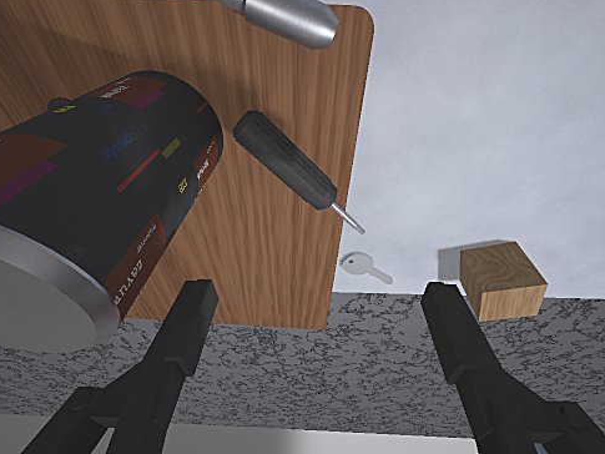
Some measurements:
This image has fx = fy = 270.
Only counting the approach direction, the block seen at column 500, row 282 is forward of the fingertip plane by 64mm.
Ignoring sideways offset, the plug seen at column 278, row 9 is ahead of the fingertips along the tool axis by 79mm.
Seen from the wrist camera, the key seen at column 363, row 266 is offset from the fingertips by 42mm right.
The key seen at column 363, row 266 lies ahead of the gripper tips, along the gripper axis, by 96mm.
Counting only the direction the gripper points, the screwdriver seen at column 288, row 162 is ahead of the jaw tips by 78mm.
